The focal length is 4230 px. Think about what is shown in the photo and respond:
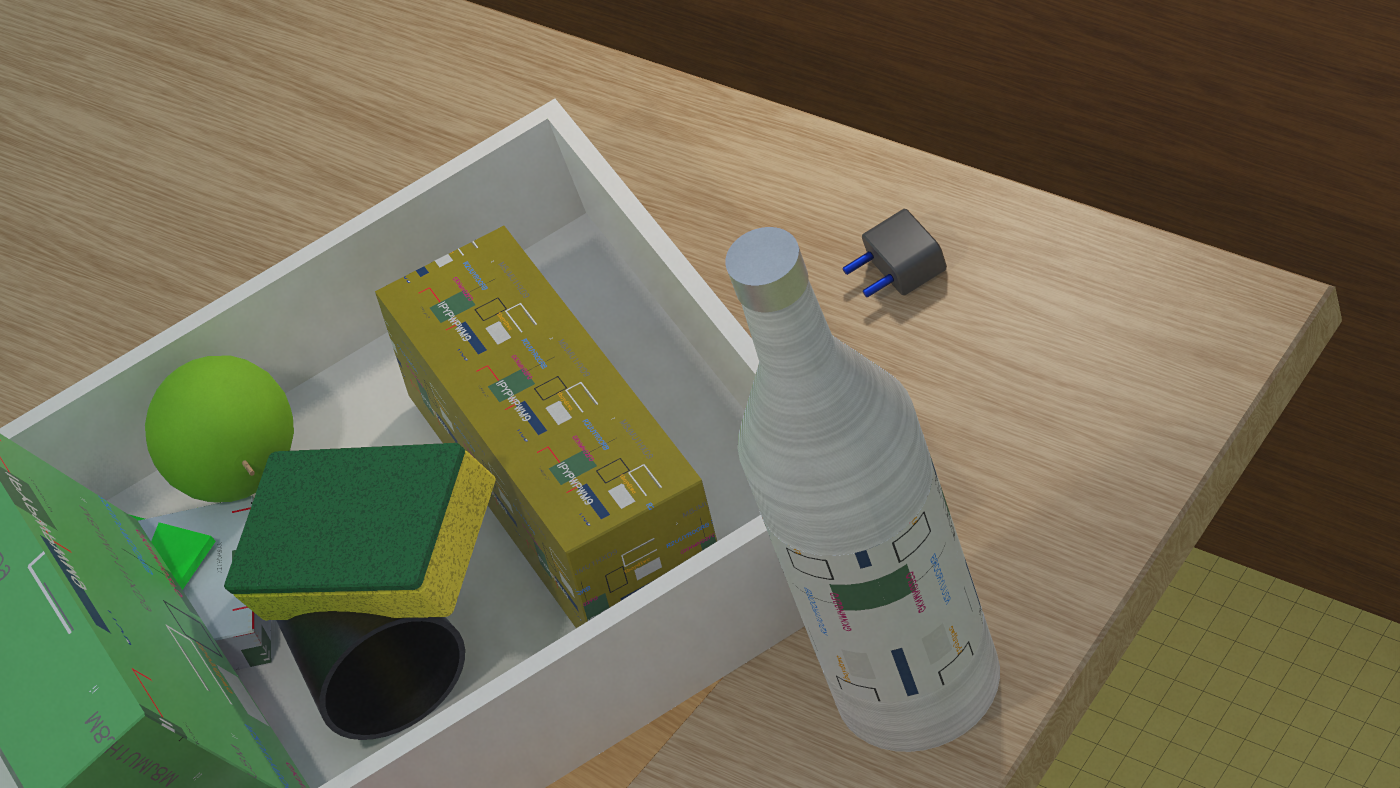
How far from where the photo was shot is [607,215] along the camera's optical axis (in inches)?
81.51

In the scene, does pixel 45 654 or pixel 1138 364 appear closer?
pixel 45 654

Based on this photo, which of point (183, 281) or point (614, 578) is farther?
point (183, 281)

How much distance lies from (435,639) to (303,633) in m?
0.07

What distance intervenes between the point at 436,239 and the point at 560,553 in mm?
247

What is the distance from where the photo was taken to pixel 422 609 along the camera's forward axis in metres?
1.89

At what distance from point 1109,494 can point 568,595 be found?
0.25 m

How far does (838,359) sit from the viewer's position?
172.0cm

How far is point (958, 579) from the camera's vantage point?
1822mm

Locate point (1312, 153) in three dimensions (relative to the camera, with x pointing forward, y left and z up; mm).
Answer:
(2249, -326, 128)

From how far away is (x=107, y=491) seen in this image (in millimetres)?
2082

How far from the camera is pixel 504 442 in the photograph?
1.94 m

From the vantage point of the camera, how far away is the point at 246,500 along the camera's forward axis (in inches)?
79.82

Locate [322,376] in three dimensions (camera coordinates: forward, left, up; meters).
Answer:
(2.102, 0.188, 0.009)

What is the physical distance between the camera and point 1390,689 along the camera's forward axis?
2559mm

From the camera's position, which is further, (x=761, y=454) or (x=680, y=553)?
(x=680, y=553)

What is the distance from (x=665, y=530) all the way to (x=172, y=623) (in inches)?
8.99
